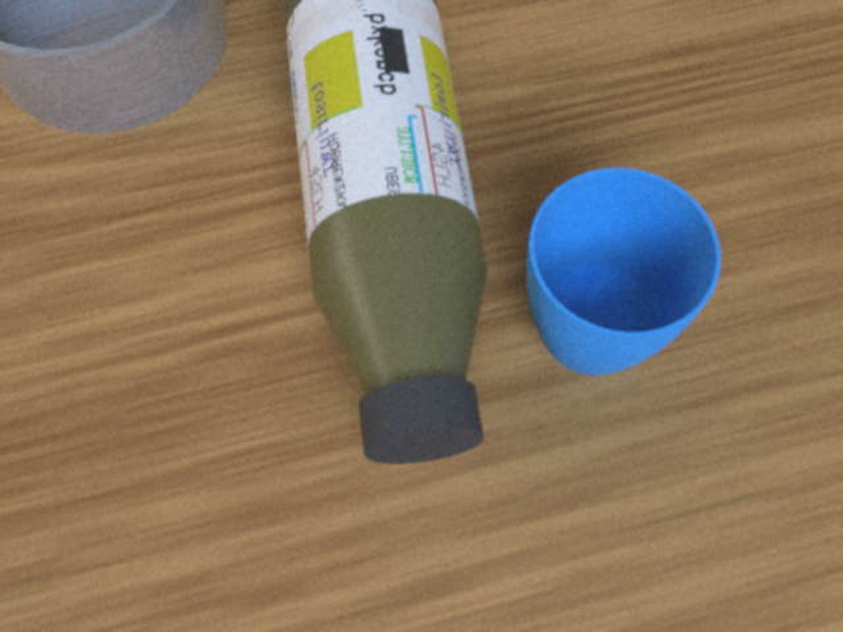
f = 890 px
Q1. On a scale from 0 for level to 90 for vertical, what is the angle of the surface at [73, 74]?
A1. 90 deg

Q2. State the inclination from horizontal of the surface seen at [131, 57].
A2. 90 deg

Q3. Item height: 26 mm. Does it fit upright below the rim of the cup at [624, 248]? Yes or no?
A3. Yes

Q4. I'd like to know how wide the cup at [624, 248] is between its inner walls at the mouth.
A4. 44 mm

